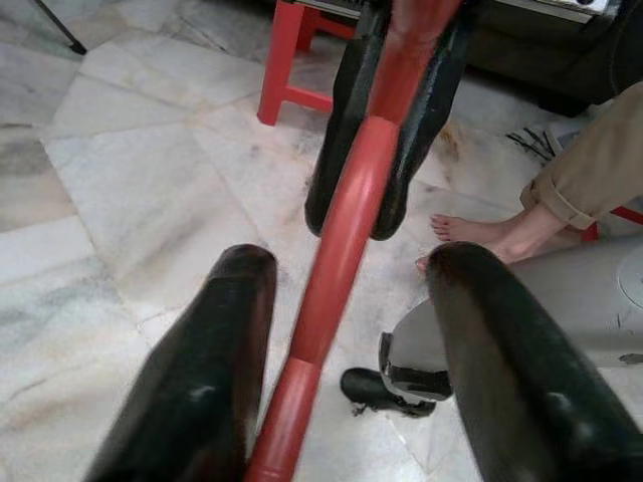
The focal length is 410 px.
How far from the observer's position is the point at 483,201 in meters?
1.064

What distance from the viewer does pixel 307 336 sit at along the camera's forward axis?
3.32 inches

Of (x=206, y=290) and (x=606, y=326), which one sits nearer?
(x=206, y=290)

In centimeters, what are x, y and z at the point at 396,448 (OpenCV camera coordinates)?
(13.3, 38.8, 76.8)

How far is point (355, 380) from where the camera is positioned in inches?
31.11

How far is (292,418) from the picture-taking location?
0.078 m

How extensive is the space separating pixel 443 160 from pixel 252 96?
54.8 cm

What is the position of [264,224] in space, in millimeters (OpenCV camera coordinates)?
(-141, -40, 953)

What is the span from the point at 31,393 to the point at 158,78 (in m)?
0.812

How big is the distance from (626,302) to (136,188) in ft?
3.153

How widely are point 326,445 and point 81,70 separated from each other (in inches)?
43.83

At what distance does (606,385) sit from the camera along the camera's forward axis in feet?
0.210

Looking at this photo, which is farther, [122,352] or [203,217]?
[203,217]

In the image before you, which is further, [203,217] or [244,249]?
[203,217]

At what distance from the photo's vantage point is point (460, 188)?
3.515 ft

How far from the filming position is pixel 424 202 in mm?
1037

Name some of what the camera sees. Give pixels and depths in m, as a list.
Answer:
- red stool [275,66]: 0.964 m

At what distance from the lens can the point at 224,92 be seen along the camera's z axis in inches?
43.98
